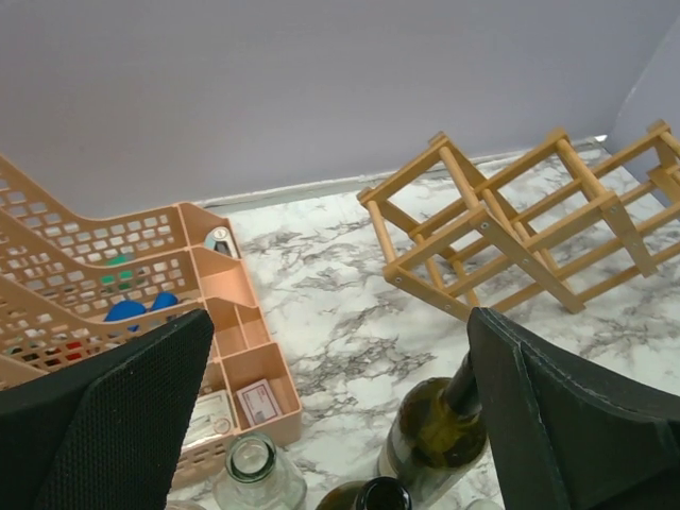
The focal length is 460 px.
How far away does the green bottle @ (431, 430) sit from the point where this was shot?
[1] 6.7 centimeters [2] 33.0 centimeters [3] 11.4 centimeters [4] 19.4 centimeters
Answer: 2
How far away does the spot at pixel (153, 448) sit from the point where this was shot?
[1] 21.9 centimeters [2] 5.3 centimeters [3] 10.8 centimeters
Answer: 3
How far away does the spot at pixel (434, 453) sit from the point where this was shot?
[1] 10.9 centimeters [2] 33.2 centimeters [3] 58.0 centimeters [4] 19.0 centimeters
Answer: 2
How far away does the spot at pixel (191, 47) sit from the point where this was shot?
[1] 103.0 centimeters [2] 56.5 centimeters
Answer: 2
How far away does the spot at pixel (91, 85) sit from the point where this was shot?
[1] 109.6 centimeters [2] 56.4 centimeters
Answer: 2
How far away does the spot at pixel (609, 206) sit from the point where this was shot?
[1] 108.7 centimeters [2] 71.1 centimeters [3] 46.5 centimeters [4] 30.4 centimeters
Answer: 3
